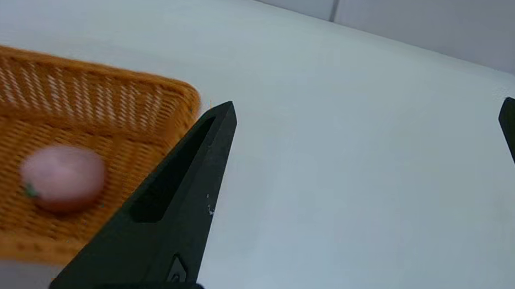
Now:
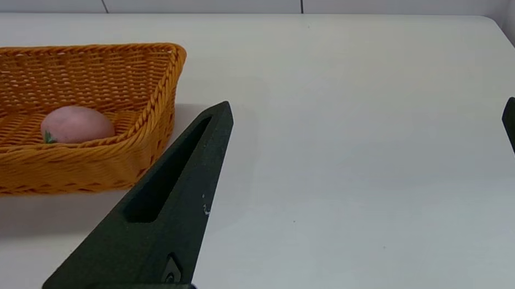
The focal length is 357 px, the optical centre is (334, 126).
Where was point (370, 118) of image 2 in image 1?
[380, 208]
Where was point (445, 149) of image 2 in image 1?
[447, 272]
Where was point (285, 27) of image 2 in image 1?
[310, 38]
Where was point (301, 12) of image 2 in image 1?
[330, 19]
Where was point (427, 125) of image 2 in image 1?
[435, 232]
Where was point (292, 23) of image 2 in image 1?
[318, 36]
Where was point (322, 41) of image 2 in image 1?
[347, 72]
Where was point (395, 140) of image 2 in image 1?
[400, 248]
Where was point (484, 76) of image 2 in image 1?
[504, 172]
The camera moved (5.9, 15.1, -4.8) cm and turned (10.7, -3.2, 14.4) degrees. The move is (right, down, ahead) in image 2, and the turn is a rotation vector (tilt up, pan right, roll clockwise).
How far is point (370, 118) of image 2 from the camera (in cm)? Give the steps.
In image 1: (380, 208)
Lens distortion: small
Corrected for the turn = (380, 208) rotated by (-10.7, 3.2, -14.4) degrees = (433, 265)
Disparity in y = 265 - 118 = 147 px
Pixels from centre = 265 - 126 = 139 px
Depth = (focal length × move down - pixels from centre × move ahead) / disparity = (357 × 15.1 - 139 × (-4.8)) / 147 = (5390.7 - (-667.2)) / 147 = 6057.9 / 147 = 41.2 cm
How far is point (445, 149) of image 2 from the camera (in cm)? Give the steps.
In image 1: (447, 272)
Lens distortion: small
Corrected for the turn = (447, 272) rotated by (-10.7, 3.2, -14.4) degrees = (527, 320)
Disparity in y = 320 - 149 = 171 px
Pixels from centre = 320 - 126 = 194 px
Depth = (focal length × move down - pixels from centre × move ahead) / disparity = (357 × 15.1 - 194 × (-4.8)) / 171 = (5390.7 - (-931.2)) / 171 = 6321.9 / 171 = 37.0 cm
